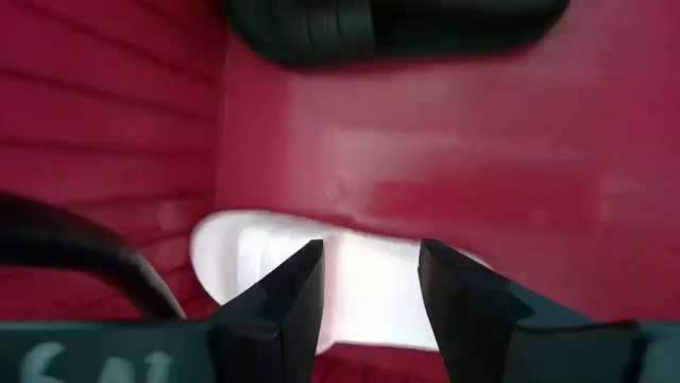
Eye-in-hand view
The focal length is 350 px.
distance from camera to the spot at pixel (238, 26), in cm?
27.0 cm from the camera.
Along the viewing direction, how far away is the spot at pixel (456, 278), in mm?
The camera is 76 mm from the spot at pixel (456, 278).
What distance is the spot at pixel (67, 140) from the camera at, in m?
About 0.192 m.
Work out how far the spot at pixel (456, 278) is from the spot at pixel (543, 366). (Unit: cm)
Looks like 2.7 cm.
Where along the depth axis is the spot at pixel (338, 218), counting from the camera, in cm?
Estimated at 29.6 cm.
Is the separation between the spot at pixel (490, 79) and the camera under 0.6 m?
yes
